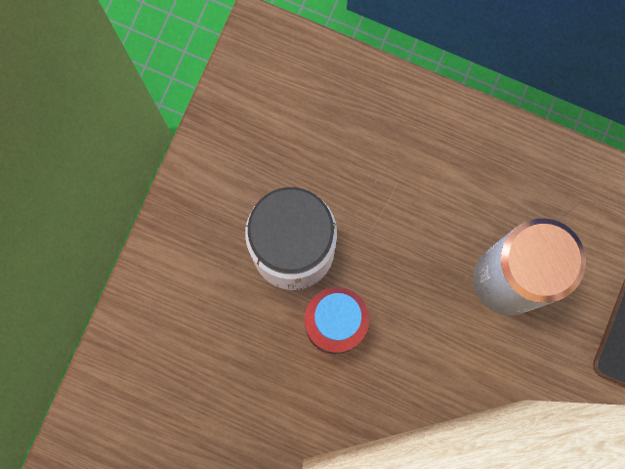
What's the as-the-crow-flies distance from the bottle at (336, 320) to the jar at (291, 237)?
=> 61 mm
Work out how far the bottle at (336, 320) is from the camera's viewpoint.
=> 745 mm
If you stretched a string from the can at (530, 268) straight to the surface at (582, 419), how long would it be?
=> 177 mm
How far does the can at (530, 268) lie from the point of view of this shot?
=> 718 mm
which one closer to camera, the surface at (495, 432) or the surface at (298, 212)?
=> the surface at (495, 432)
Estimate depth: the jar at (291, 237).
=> 743 mm
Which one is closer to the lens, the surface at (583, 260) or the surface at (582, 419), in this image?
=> the surface at (582, 419)
